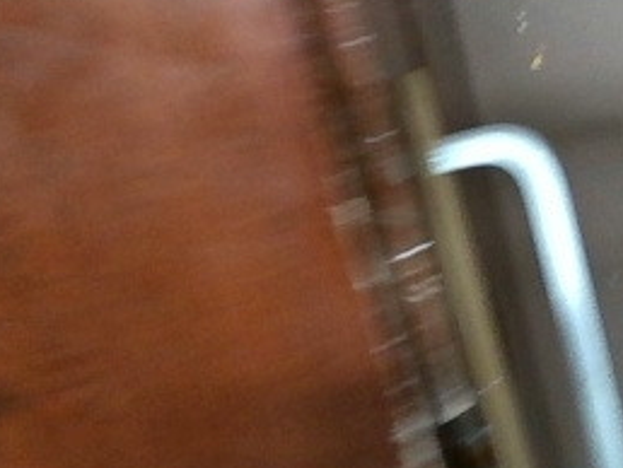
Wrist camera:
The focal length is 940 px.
Depth of the surface at (573, 285) from the viewer? Use a full sentence.
The distance from the camera to the surface at (573, 285) comes out to 256 millimetres.
i need the depth for the surface at (479, 39)
Use a full sentence.
From the look of it, the surface at (479, 39) is 392 millimetres from the camera.
distance from camera to the surface at (612, 174)? Use a full sentence.
In this image, the depth of the surface at (612, 174) is roughly 396 millimetres.
